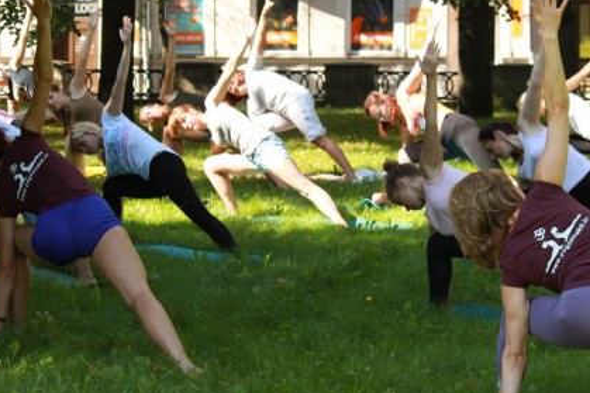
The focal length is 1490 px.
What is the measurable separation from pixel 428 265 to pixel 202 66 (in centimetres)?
2424

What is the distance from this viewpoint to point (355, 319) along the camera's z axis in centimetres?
890

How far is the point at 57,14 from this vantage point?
75.0 ft

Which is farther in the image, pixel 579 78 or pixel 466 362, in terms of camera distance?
pixel 579 78

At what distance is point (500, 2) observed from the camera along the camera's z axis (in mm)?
23768

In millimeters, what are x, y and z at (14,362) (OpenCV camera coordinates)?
(-1466, 870, 7888)

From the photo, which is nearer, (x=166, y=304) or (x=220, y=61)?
(x=166, y=304)

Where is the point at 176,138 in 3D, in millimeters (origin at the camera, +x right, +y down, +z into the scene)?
(-1136, -556, 14378)

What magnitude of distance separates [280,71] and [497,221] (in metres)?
33.1

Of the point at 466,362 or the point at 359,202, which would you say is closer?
the point at 466,362

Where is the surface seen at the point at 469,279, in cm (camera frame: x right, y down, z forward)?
(118, 56, 999)

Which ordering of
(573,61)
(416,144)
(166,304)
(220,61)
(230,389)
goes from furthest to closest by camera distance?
(220,61) > (573,61) > (416,144) > (166,304) > (230,389)

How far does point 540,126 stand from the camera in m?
10.1

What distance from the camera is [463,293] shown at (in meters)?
9.65

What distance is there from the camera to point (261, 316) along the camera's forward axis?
906 cm

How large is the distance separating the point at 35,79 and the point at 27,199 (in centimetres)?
70

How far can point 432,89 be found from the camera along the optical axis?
787cm

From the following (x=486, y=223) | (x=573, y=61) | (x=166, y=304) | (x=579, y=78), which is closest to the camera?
(x=486, y=223)

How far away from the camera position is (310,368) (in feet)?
24.9

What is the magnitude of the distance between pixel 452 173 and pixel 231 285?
1851mm

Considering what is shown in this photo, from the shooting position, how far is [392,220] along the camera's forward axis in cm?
1292

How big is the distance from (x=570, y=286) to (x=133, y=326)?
368cm

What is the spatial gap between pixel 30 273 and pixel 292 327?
172cm
